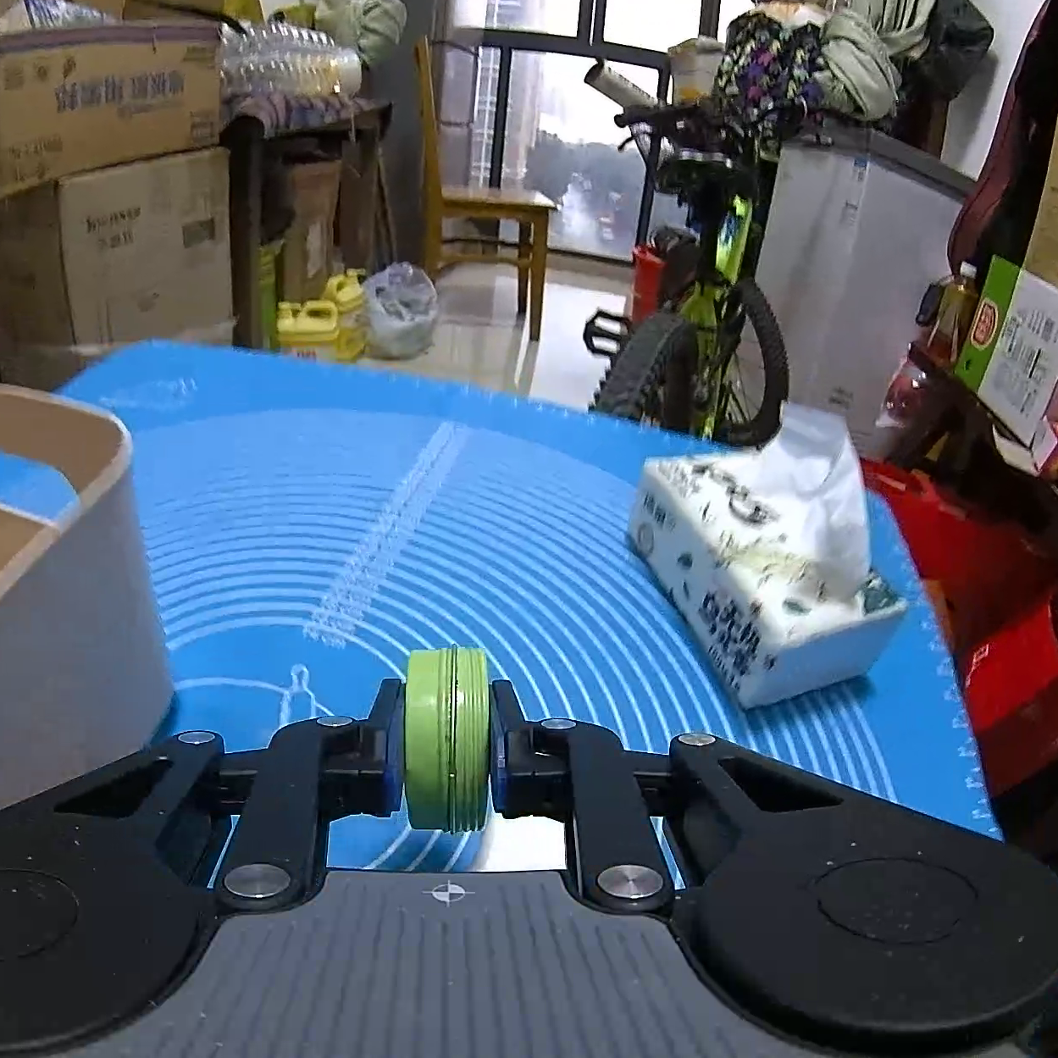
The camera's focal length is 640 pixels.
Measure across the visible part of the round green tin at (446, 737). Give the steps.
Real size ≈ 3.8 cm
Opposite edges: (446, 648), (446, 831)
Apparent size = 831 − 648 = 183 px
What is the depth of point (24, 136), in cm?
53.7
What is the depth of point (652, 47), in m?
2.016
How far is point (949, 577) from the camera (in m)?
0.691
